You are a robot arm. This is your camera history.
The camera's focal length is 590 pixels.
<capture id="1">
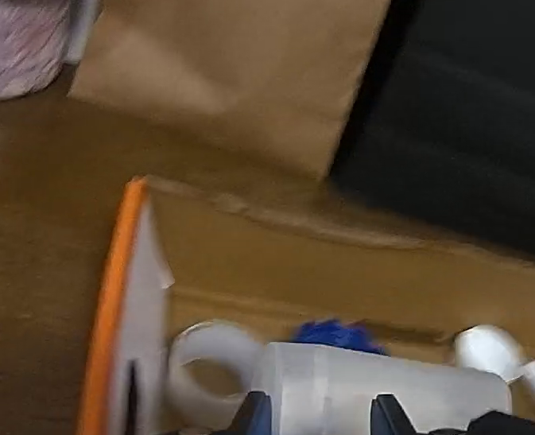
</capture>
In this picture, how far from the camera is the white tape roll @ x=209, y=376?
25.8cm
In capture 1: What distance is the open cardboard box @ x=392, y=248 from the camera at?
30.7cm
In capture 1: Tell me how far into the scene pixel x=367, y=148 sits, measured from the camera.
42.2cm
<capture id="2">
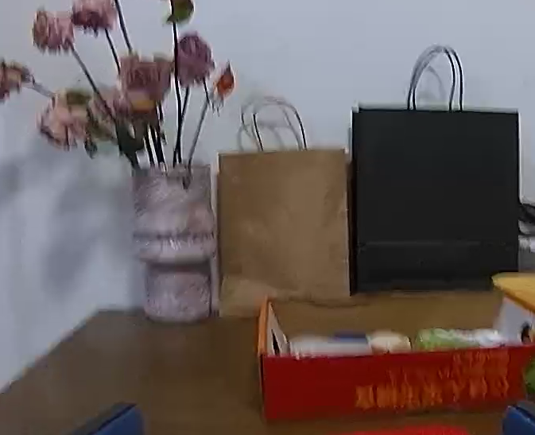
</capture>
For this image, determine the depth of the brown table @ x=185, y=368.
69.8cm
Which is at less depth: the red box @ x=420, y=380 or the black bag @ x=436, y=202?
the red box
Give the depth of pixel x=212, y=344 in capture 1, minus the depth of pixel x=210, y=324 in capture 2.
-63.1cm
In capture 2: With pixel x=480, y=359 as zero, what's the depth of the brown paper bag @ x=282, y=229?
40.2cm
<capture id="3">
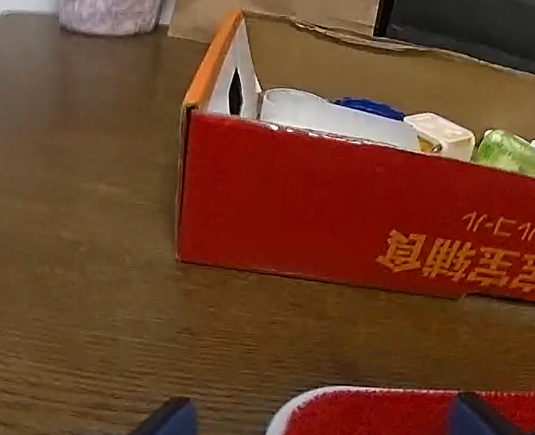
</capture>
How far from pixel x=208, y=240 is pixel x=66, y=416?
10.1cm
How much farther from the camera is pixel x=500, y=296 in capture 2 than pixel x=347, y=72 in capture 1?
34.0cm
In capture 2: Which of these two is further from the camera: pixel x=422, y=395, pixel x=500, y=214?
pixel x=500, y=214
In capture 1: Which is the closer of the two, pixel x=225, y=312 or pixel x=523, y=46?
pixel x=225, y=312
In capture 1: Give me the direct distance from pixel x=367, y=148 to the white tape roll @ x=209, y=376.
22.6cm
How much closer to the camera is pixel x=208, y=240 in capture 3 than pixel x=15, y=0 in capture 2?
73.7cm
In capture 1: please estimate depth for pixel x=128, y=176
38.5cm
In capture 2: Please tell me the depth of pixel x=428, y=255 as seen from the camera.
87.1cm
